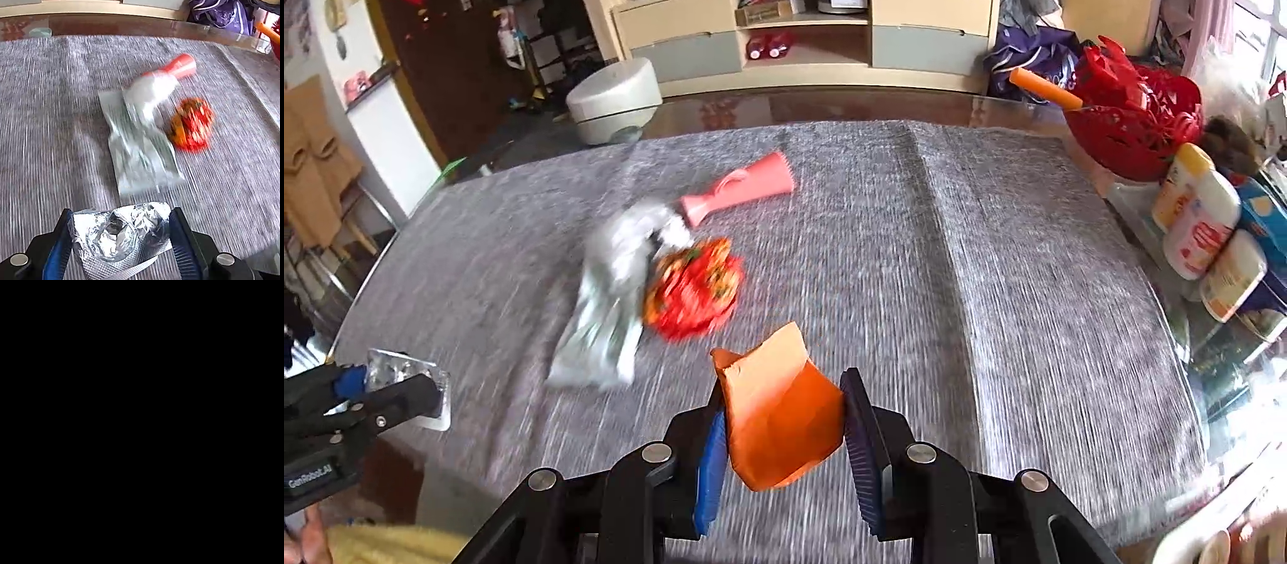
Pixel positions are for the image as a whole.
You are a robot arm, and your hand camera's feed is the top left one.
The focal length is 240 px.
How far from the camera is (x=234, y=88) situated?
393mm

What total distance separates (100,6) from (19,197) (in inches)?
58.18

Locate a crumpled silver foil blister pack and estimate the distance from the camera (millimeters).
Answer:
(119,242), 98 millimeters

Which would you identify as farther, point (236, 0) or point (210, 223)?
point (236, 0)

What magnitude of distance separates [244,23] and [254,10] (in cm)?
17.0

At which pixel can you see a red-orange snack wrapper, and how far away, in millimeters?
[190, 129], 263 millimeters

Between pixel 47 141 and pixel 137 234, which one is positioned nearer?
pixel 137 234

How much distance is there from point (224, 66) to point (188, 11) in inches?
52.40

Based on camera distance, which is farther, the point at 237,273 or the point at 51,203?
the point at 51,203

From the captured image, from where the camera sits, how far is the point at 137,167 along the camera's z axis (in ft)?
0.78

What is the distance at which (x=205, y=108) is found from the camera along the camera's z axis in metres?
0.28

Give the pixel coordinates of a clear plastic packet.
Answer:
[142, 152]

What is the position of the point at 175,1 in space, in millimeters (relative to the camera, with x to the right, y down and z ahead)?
(250, -939, 1428)

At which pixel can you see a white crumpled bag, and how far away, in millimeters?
(150,90), 252 millimeters

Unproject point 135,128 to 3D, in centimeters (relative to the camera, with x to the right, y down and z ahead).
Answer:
(-0.5, -1.3, 27.0)

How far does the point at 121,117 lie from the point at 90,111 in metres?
0.04

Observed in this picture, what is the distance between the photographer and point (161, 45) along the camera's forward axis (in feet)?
1.39

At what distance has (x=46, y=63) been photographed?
1.076 ft

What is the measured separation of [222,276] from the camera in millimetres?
67

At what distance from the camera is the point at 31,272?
6.6 cm

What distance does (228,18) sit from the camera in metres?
1.41
